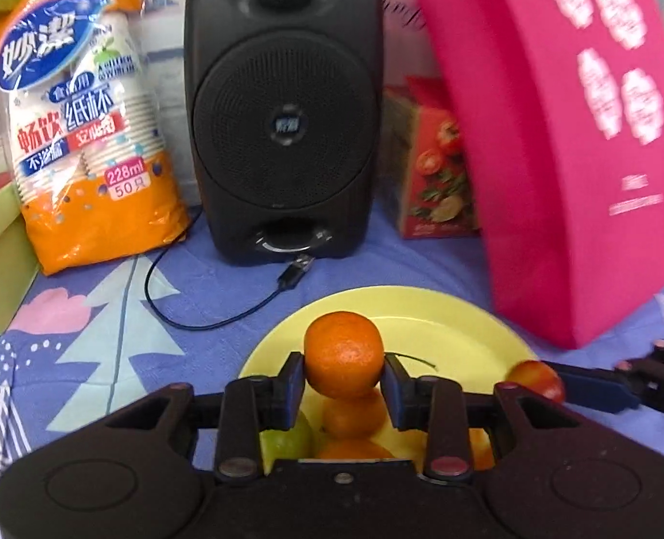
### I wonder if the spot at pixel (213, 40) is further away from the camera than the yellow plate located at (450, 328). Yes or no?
No

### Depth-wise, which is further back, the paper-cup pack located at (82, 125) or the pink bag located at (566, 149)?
The paper-cup pack

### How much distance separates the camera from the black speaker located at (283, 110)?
20.4 centimetres

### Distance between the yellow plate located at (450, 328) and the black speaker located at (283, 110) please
17.5 centimetres

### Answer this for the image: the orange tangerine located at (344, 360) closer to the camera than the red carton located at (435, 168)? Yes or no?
Yes

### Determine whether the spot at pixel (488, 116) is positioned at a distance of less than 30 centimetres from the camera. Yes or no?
Yes

